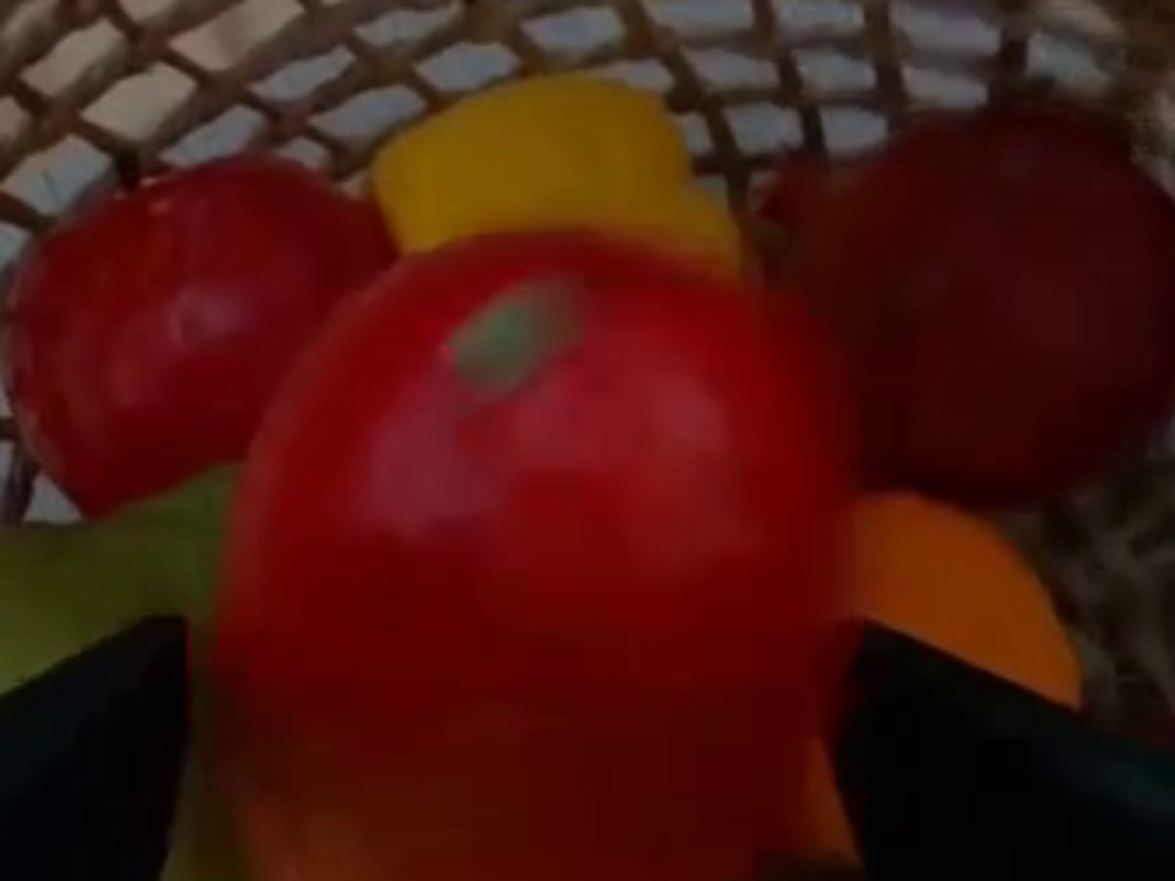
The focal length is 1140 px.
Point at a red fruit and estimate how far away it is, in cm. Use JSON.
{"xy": [180, 291], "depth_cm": 18.7}
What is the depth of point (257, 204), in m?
0.195
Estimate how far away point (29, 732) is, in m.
0.078
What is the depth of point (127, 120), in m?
0.222
